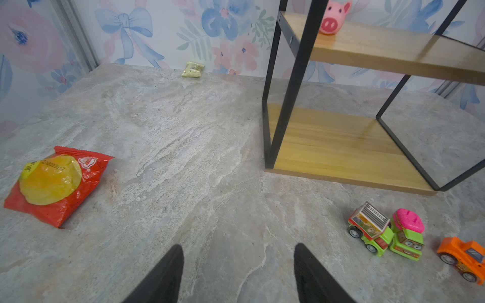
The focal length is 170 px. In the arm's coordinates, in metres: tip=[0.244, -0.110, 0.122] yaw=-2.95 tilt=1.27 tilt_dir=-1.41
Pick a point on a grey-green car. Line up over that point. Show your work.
Grey-green car: pixel (369, 225)
Going straight down, the gripper lands at: (225, 294)
Gap right in the picture ≈ 0.168 m
Gap up in the picture ≈ 0.057 m
Picture right, in the arm's axes = (cos(yaw), sin(yaw)) = (cos(-2.95), sin(-2.95)) = (-0.982, -0.190)
Picture up, in the arm's axes = (-sin(yaw), cos(yaw)) = (0.190, -0.982)
Move = gap right × picture right + gap up × picture up = 0.168 × (-0.982, -0.190) + 0.057 × (0.190, -0.982) = (-0.154, -0.088) m
Goal = tip + move = (0.244, -0.110) + (-0.154, -0.088) = (0.090, -0.198) m
Distance to move = √((-0.154)² + (-0.088)²) = 0.177 m
Already lined up (within 0.02 m)? 0.177 ≥ 0.02, so no
